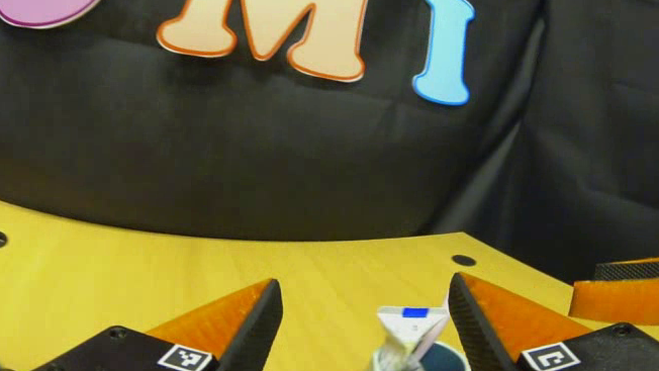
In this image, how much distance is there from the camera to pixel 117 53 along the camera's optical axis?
0.366 metres

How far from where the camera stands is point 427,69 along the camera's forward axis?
0.599 metres

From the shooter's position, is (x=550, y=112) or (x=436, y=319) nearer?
(x=436, y=319)

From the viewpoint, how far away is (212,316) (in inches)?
4.21

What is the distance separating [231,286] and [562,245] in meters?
0.816

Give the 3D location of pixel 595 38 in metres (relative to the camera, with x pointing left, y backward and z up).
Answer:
(-0.753, -0.594, 0.449)

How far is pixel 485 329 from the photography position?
92 millimetres

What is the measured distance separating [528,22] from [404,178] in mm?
643

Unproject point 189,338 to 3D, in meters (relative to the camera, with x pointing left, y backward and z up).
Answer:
(0.048, -0.091, -0.060)

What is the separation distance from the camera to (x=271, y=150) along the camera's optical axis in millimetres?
529

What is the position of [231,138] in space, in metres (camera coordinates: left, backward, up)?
(0.155, -0.491, 0.079)

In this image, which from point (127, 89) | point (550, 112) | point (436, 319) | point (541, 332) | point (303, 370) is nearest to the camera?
point (541, 332)

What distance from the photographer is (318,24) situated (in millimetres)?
475

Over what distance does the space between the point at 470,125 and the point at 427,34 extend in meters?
0.271

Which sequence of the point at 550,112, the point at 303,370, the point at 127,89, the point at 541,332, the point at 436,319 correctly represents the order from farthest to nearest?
the point at 550,112
the point at 127,89
the point at 303,370
the point at 436,319
the point at 541,332

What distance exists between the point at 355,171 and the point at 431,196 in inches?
9.03

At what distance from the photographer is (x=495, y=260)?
25.30 inches

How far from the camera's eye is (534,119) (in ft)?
2.485

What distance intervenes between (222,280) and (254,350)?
0.352 meters

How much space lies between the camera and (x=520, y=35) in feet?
2.231

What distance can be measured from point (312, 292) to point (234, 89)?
14.19 inches

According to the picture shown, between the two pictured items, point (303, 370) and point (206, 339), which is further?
point (303, 370)

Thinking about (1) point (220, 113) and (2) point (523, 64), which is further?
(2) point (523, 64)
